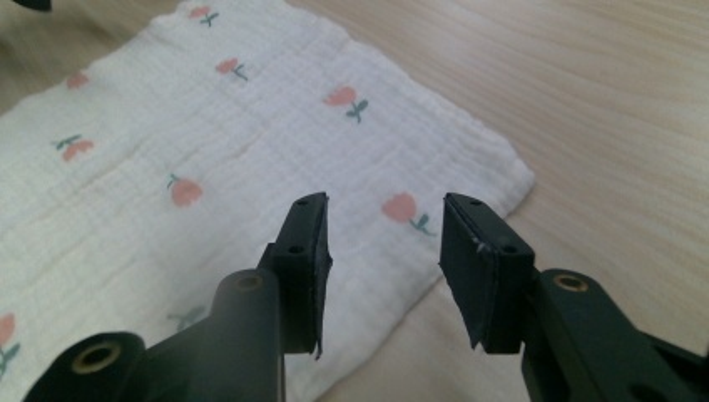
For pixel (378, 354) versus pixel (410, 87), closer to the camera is pixel (378, 354).
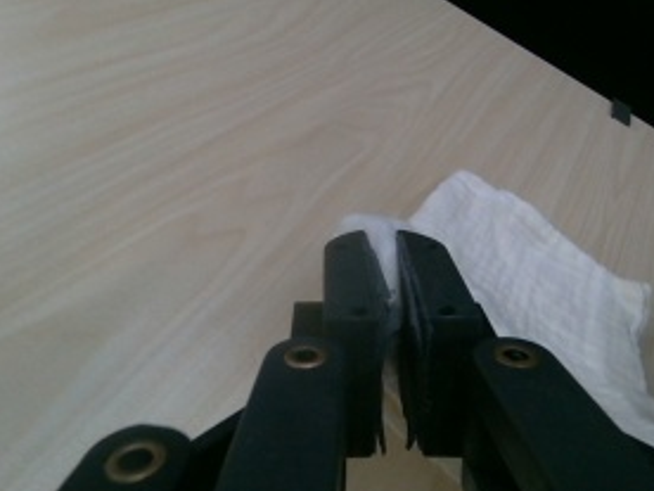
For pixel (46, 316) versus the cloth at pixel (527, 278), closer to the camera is pixel (46, 316).
